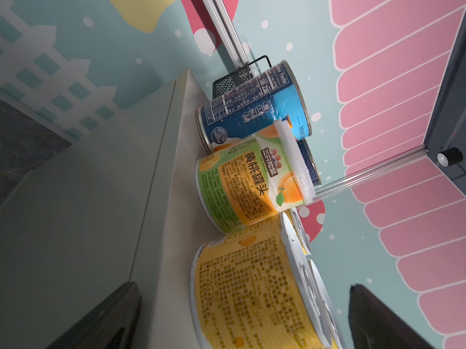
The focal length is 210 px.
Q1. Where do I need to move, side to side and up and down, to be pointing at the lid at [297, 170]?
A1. right: 0.035 m; up: 0.034 m

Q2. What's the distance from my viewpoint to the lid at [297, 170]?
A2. about 0.127 m

